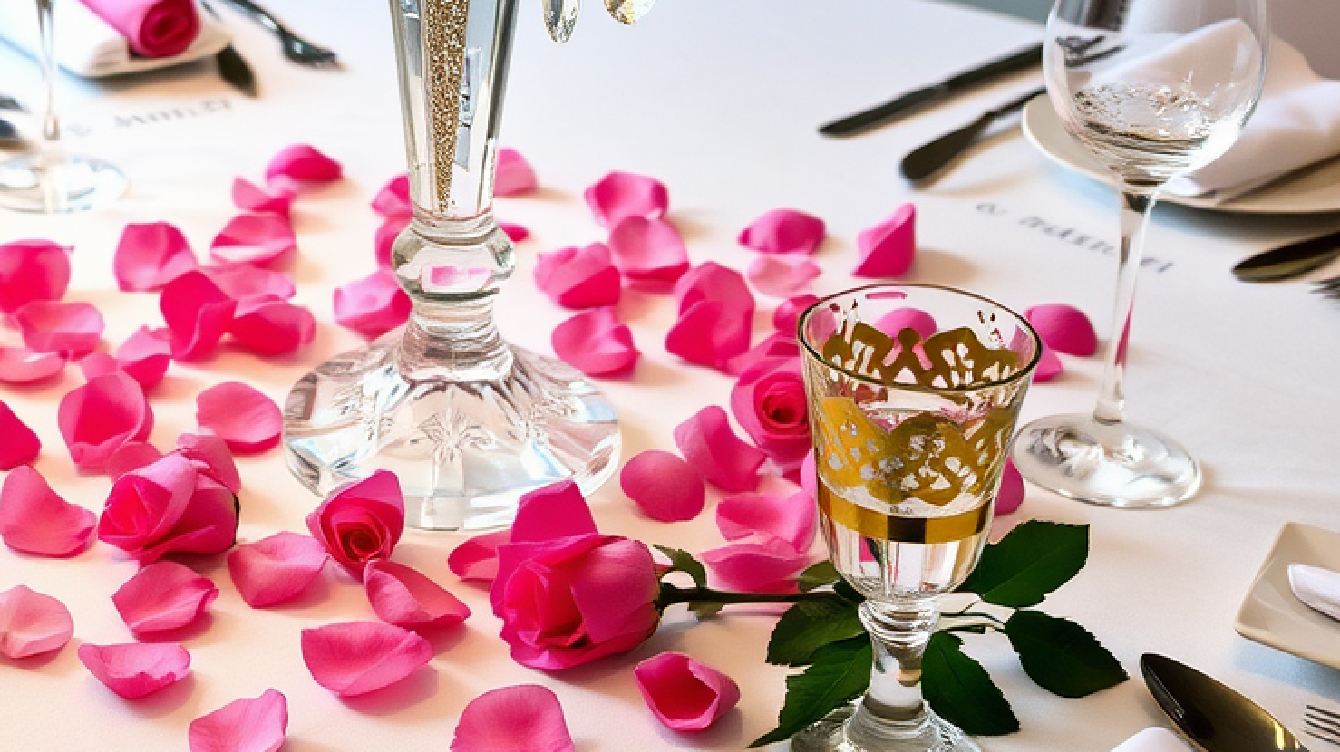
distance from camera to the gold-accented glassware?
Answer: 1010 mm.
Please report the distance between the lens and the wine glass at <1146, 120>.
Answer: 1219 mm.
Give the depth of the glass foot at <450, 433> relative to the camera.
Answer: 1218 mm.
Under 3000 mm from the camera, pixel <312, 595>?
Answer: Yes.
